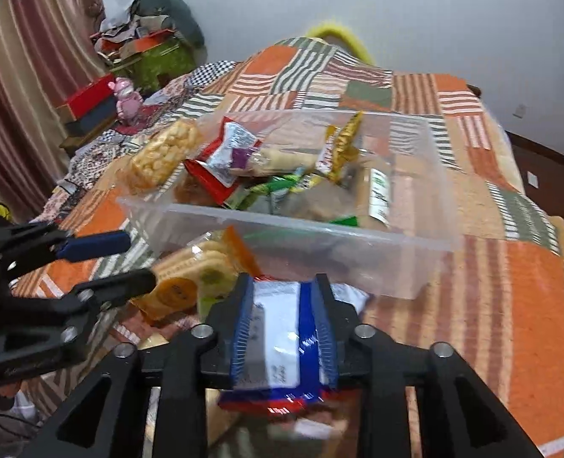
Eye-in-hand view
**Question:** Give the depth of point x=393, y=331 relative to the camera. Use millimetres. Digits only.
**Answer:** 160

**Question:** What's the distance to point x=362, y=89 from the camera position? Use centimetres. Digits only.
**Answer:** 52.0

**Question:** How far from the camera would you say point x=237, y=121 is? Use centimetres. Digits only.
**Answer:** 26.9

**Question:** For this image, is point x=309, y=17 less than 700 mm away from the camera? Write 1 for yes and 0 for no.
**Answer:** 0

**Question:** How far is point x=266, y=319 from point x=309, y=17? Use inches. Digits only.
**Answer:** 62.6

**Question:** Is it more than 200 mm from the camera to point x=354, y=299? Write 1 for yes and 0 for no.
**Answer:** 0

